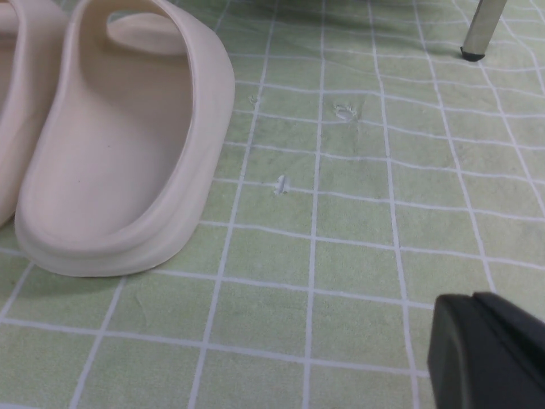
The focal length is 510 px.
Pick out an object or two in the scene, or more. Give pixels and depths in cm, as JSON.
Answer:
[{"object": "rack leg", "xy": [479, 28], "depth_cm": 46.7}]

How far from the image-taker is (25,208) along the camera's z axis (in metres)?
0.254

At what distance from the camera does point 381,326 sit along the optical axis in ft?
0.843

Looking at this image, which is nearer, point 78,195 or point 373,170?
point 78,195

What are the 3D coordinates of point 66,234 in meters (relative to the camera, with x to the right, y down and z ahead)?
(-0.102, 0.015, 0.253)

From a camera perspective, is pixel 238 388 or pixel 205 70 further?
pixel 205 70

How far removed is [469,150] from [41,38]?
301 mm

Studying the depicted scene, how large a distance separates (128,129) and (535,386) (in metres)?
0.290

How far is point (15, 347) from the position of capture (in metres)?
0.230

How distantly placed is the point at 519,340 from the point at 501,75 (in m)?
0.432

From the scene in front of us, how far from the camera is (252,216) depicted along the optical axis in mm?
307

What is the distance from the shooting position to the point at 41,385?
21.9cm

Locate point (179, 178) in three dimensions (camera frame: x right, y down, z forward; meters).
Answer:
(-0.049, -0.014, 0.272)

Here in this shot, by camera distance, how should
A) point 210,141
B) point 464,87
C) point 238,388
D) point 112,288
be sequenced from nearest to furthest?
point 238,388
point 112,288
point 210,141
point 464,87

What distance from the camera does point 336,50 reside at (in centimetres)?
47.7

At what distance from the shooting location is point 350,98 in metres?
0.412

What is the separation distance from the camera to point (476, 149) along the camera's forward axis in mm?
378

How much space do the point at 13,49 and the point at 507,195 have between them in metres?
0.363
